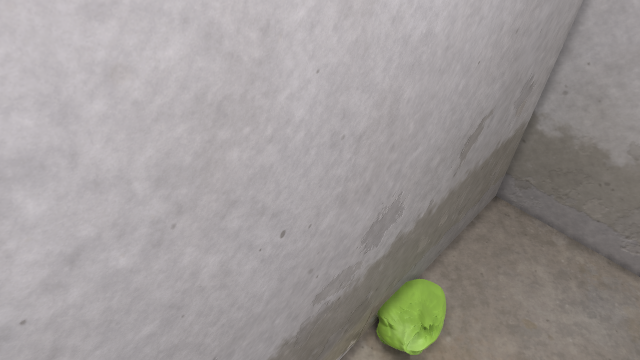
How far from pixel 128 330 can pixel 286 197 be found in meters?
0.336

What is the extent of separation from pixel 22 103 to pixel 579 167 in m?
2.167

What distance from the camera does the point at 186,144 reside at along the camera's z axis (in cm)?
57.4

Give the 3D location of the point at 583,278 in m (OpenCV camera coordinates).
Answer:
(1.213, 0.453, 2.047)

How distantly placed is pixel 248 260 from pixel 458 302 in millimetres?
1368

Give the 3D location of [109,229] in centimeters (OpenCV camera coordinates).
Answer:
(-26.1, 6.1, 55.1)

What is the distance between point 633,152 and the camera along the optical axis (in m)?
1.827

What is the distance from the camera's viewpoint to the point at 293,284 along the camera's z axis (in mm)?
1044

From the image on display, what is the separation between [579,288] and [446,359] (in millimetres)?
757

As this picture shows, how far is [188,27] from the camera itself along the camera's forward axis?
490 mm

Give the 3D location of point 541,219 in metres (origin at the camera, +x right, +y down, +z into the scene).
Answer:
(1.140, 0.203, 2.289)

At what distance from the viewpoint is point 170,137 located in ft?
1.802

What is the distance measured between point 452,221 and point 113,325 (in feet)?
5.178

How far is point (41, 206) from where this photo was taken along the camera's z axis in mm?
468

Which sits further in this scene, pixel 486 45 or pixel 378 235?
pixel 378 235

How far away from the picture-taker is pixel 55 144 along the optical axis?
0.445 metres

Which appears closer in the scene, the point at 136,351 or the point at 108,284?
the point at 108,284

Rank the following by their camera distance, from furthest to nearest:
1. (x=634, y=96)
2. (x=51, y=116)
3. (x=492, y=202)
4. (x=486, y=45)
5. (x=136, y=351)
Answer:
(x=492, y=202), (x=634, y=96), (x=486, y=45), (x=136, y=351), (x=51, y=116)

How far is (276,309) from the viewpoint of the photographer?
1044 millimetres

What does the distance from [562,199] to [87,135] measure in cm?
220.7

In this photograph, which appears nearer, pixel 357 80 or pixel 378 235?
pixel 357 80

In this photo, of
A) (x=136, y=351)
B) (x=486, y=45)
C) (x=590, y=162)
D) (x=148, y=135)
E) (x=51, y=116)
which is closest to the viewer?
(x=51, y=116)

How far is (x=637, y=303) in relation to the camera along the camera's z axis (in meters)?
1.962
